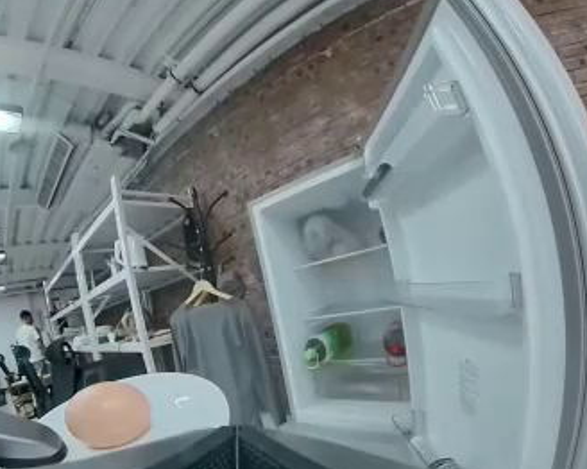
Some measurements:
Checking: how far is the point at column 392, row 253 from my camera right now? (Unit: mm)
Approx. 622 mm
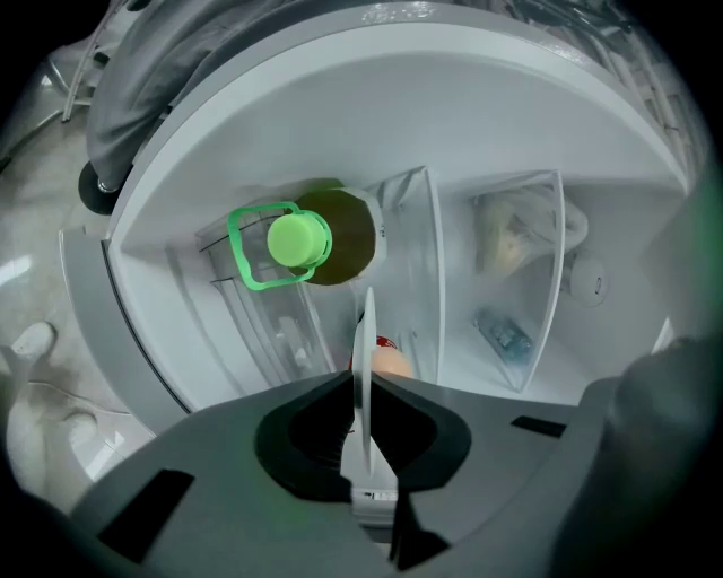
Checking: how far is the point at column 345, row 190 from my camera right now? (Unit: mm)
Approx. 132 mm
